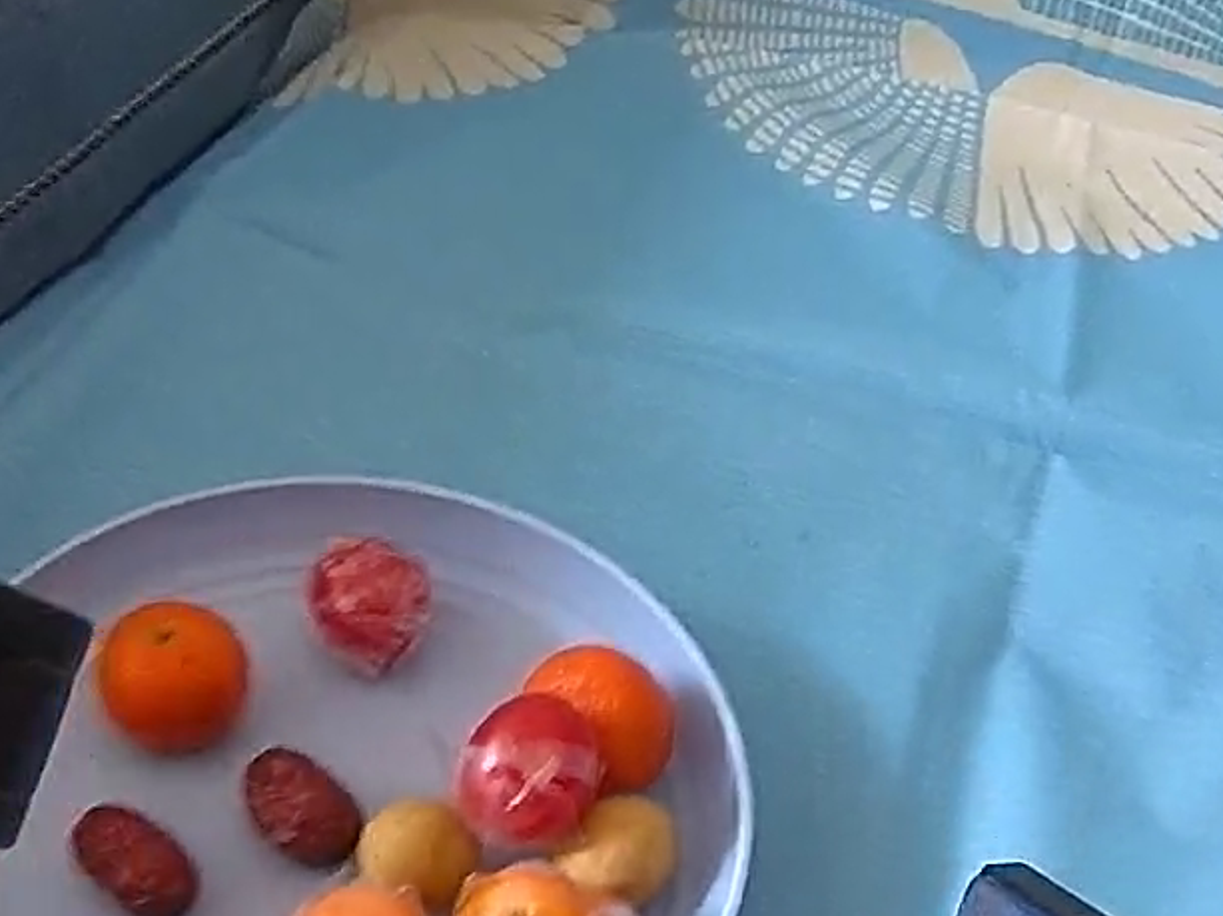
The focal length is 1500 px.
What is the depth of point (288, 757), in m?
0.341
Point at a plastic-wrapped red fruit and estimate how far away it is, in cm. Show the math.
Pixel: (525, 779)
Opposite edges: (457, 771), (603, 771)
Size in pixels = 603 - 457 = 146 px
True size ≈ 3.2 cm
Depth = focal length · true size / size in pixels = 1500 · 3.2 / 146 = 32.9 cm
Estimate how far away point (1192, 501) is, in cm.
42.6
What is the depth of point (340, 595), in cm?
37.2
